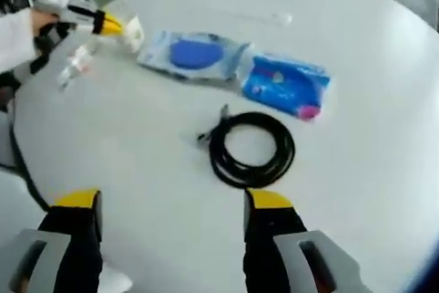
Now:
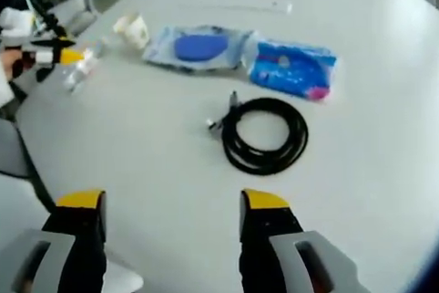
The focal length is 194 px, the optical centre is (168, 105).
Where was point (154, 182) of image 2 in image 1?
[141, 187]
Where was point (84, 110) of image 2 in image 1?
[75, 109]
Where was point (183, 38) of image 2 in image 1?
[179, 44]
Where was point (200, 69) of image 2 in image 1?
[194, 78]
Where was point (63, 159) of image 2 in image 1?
[53, 156]
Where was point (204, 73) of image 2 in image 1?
[197, 82]
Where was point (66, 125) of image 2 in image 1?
[58, 122]
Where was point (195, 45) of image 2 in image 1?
[191, 52]
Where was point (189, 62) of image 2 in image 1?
[184, 69]
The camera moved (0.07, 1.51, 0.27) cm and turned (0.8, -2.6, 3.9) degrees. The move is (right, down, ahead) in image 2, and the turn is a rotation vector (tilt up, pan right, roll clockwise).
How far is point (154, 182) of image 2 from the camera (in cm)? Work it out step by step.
In image 1: (141, 187)
Lens distortion: too large to triangulate
Estimated depth ~ 24.1 cm
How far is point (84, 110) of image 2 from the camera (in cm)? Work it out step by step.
In image 1: (75, 109)
Lens distortion: too large to triangulate
Estimated depth ~ 38.8 cm
